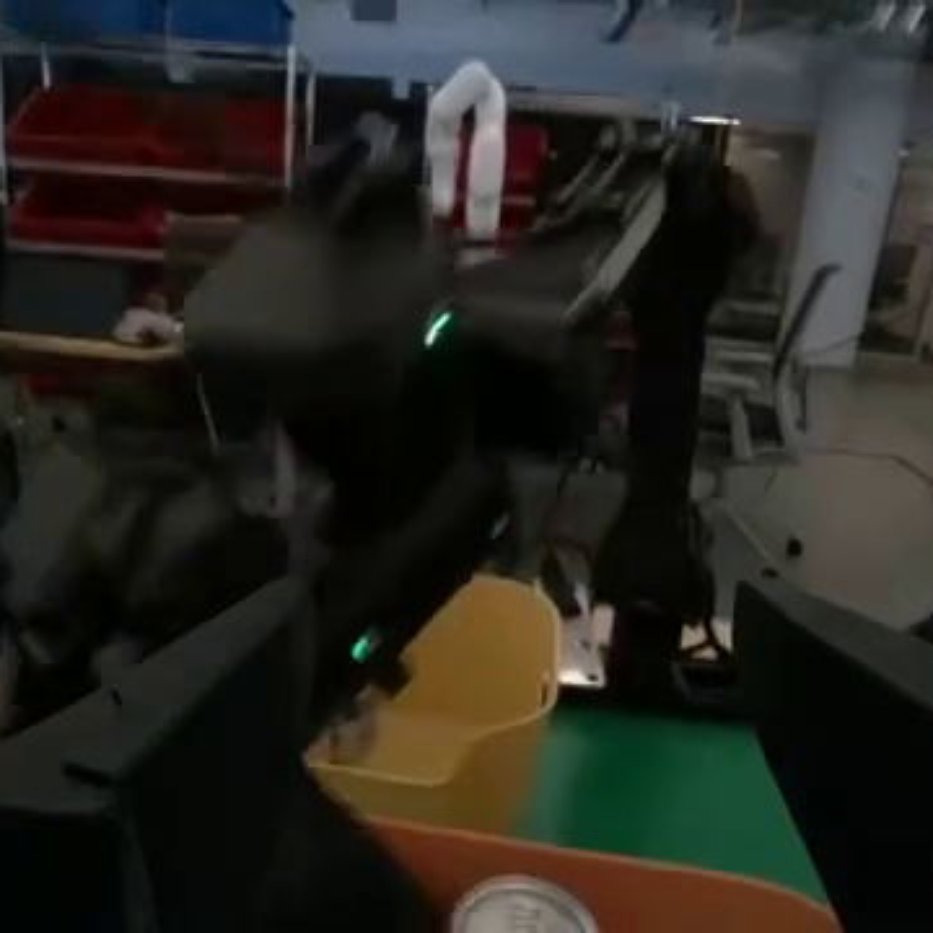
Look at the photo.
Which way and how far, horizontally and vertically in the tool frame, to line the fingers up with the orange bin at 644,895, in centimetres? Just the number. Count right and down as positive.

7.5, 22.9

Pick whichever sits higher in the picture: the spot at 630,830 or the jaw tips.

the jaw tips

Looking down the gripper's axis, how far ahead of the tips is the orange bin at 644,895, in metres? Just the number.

0.172

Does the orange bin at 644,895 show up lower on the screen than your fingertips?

yes

